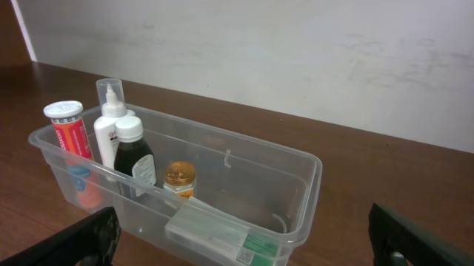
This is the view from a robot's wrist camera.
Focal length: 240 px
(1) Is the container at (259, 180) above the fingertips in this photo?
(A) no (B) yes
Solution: B
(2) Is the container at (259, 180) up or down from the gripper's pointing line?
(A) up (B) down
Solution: B
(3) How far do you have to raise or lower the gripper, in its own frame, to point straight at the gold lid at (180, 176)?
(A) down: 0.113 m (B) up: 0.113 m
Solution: A
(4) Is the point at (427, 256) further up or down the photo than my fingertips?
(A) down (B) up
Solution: A
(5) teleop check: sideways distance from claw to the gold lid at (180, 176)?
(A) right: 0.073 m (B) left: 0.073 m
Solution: B
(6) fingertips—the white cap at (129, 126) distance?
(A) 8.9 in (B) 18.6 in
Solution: A
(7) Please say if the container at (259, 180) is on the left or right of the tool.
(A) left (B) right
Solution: B
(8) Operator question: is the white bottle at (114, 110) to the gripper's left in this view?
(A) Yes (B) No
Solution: A
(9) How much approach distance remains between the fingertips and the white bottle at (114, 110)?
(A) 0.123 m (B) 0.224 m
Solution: B
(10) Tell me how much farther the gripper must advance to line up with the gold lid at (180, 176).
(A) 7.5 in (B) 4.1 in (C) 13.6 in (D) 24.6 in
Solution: A
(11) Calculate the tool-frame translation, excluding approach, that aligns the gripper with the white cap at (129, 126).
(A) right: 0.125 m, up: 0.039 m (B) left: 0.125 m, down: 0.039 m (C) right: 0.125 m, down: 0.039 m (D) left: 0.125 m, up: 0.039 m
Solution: B
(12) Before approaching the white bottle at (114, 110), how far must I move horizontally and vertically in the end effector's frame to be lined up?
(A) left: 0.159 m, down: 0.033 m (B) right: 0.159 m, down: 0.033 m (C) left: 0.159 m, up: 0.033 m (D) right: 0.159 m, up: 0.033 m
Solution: A
